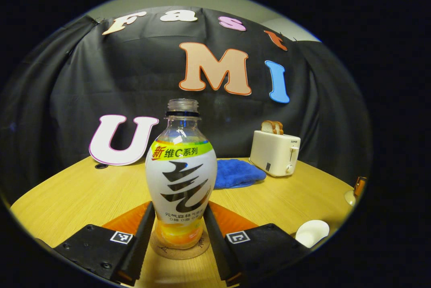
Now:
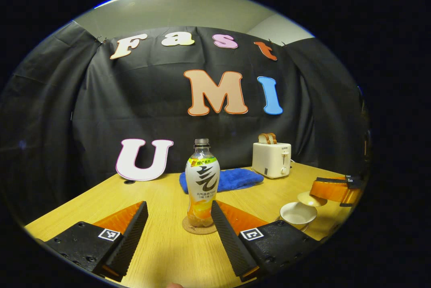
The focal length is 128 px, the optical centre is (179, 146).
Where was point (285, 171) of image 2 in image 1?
[290, 169]
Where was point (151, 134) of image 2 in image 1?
[133, 110]
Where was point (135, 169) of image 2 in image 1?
[109, 151]
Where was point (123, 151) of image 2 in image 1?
[100, 128]
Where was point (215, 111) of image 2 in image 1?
[212, 88]
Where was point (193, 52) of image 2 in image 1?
[194, 27]
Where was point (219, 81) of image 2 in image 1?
[220, 57]
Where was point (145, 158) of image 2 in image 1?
[124, 138]
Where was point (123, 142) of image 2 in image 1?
[101, 118]
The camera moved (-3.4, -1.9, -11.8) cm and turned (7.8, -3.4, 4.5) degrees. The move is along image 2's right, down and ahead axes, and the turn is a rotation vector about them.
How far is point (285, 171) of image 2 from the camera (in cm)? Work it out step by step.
In image 1: (290, 169)
Lens distortion: too large to triangulate
Depth by eye ≈ 40.6 cm
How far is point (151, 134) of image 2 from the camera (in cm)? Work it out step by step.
In image 1: (133, 110)
Lens distortion: too large to triangulate
Depth by eye ≈ 70.4 cm
